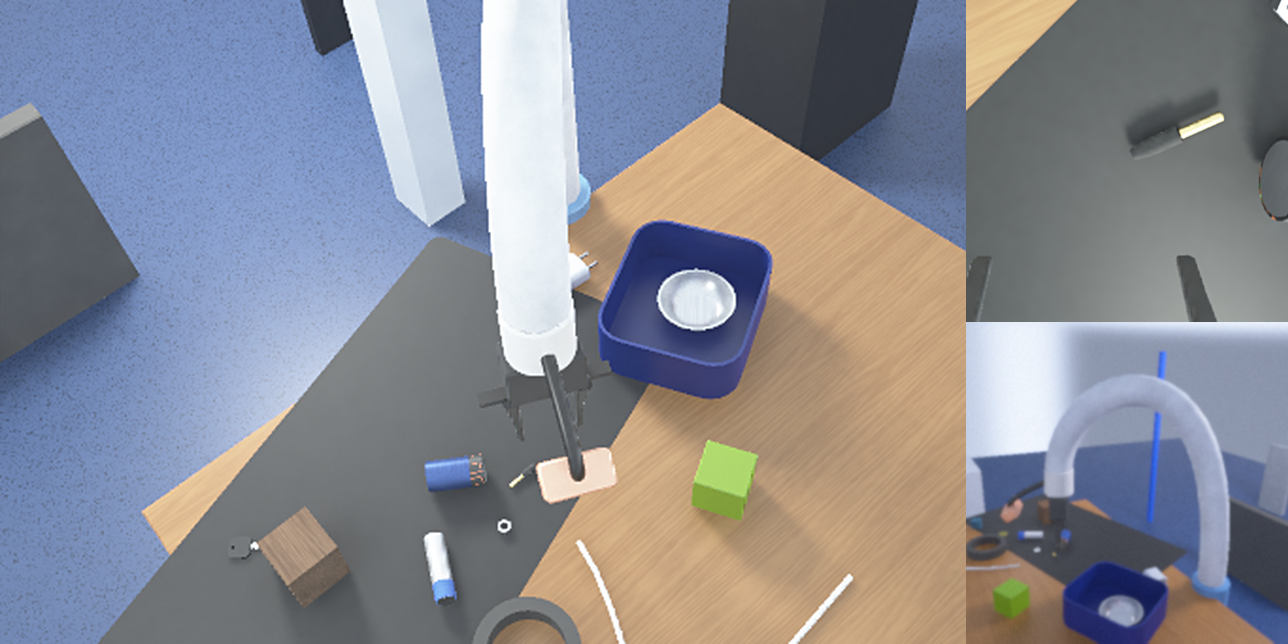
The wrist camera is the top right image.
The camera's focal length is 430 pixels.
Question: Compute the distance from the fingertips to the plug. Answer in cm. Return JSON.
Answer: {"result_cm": 6.1}

